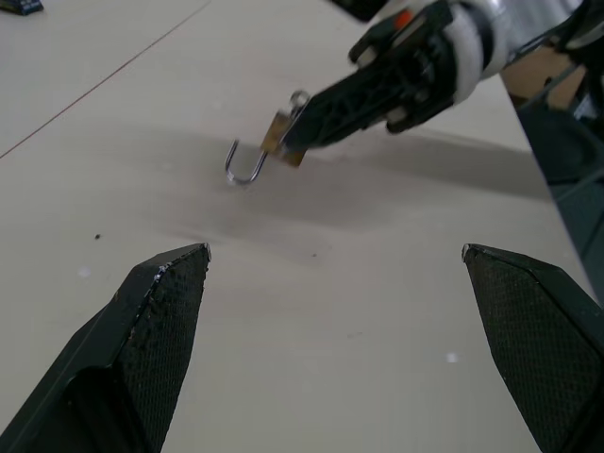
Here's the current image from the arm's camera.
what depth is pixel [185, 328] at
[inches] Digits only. 3.3
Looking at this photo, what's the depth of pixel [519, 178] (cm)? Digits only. 28.9
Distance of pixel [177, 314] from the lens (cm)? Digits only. 7.9
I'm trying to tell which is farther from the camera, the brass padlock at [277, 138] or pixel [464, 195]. pixel [464, 195]
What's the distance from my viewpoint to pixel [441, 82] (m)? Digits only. 0.188
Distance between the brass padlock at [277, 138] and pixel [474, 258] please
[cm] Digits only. 12.6
